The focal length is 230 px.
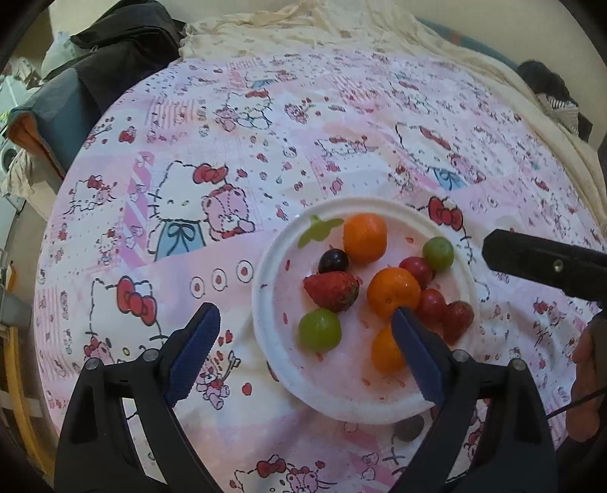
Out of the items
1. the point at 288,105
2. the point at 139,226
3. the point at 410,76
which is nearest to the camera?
the point at 139,226

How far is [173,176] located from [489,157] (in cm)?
47.3

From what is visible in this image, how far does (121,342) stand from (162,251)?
0.304 ft

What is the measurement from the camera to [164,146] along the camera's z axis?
25.0 centimetres

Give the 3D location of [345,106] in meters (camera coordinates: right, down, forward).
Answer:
(0.066, -0.222, 0.330)

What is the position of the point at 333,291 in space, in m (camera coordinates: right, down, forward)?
(0.021, 0.036, 0.169)

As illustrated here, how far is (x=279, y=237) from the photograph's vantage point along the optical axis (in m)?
0.19

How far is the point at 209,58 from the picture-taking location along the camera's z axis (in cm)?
51.5

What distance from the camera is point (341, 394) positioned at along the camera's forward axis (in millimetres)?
140

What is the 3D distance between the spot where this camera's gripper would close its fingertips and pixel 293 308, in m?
0.05

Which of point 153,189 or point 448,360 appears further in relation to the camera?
point 153,189

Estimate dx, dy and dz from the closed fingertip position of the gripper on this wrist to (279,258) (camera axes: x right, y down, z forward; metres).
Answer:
(-0.021, -0.023, 0.058)

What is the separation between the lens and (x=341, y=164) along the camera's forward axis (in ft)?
0.83

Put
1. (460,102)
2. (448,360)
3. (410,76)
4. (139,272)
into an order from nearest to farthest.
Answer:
1. (448,360)
2. (139,272)
3. (460,102)
4. (410,76)

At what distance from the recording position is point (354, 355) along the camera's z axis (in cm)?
16.7

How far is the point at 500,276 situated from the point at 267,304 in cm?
26.0

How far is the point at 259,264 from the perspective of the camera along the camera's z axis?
7.00 inches

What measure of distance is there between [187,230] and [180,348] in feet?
0.48

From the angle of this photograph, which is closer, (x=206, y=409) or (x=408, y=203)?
(x=206, y=409)

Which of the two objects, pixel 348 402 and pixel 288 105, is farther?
pixel 288 105

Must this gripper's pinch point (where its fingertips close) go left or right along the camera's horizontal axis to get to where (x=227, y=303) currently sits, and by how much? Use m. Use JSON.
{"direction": "left", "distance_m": 0.063}

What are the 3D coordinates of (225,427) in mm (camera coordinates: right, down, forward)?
(-57, 132, 121)

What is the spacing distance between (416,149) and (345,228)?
0.625ft

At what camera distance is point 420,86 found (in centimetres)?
40.8

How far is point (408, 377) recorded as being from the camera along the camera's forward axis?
0.15 meters

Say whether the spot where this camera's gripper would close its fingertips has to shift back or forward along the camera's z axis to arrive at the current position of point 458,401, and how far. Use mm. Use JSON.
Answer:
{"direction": "back", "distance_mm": 85}

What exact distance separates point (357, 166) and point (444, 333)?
19.7cm
